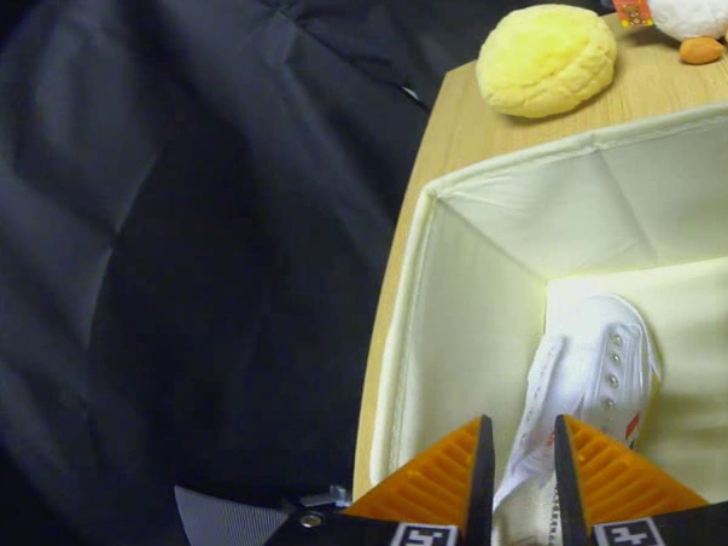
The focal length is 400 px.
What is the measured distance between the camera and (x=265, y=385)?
83.9 cm

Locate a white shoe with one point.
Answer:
(582, 379)

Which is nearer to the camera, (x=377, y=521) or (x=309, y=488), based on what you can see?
(x=377, y=521)

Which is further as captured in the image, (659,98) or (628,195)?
(659,98)

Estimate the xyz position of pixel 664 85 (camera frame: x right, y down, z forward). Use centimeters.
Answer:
(27.4, -22.0, 26.4)

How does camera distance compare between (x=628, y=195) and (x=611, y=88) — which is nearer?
(x=628, y=195)

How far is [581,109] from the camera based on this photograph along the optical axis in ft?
1.098

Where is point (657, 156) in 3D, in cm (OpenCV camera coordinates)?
(11.4, -5.6, 12.1)

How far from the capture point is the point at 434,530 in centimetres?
7.0

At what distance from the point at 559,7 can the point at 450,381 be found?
40.7cm

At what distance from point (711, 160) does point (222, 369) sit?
2.840 ft

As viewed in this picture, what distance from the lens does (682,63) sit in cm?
25.0

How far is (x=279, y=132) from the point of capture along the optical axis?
0.824 metres

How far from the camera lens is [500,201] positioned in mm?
186

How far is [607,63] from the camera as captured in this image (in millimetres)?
277

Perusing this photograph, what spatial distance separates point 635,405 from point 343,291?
0.808m

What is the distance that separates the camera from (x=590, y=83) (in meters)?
0.293

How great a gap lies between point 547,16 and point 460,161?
229 millimetres
